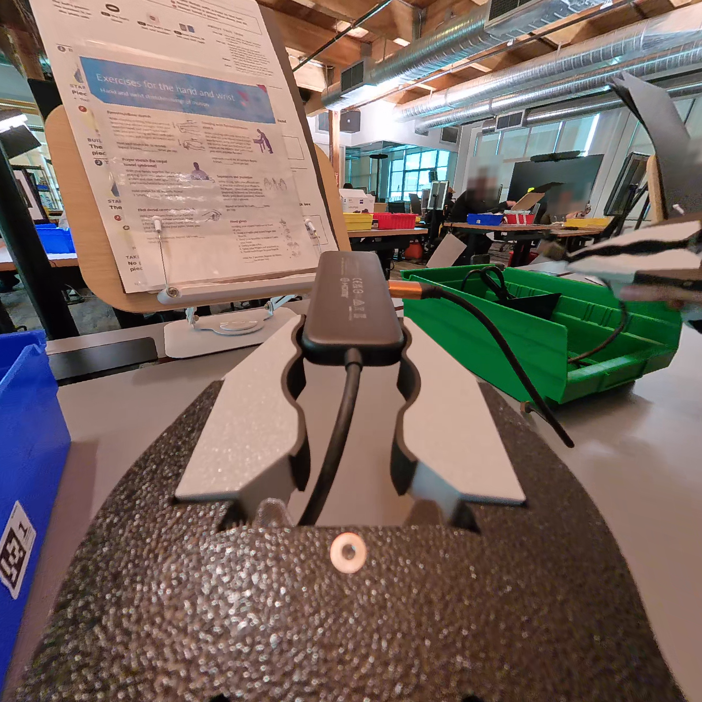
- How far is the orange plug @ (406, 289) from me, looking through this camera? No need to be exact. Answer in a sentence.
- From the viewpoint of this photo, the orange plug @ (406, 289) is 0.16 m away.
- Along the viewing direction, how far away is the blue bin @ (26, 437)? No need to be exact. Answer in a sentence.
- The blue bin @ (26, 437) is at a depth of 0.19 m.
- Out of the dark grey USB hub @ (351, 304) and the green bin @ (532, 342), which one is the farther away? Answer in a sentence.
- When the dark grey USB hub @ (351, 304) and the green bin @ (532, 342) are compared by camera distance, the farther is the green bin.
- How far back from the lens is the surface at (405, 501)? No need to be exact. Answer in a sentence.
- The surface at (405, 501) is at a depth of 0.22 m.
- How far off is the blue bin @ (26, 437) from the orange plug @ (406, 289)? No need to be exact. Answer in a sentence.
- The orange plug @ (406, 289) and the blue bin @ (26, 437) sit about 0.25 m from each other.
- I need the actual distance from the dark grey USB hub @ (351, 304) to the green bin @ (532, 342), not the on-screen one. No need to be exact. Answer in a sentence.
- Going straight from the dark grey USB hub @ (351, 304) to the green bin @ (532, 342) covers 0.25 m.
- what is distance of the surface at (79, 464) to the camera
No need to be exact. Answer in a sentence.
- The camera sees the surface at (79, 464) at a depth of 0.24 m.
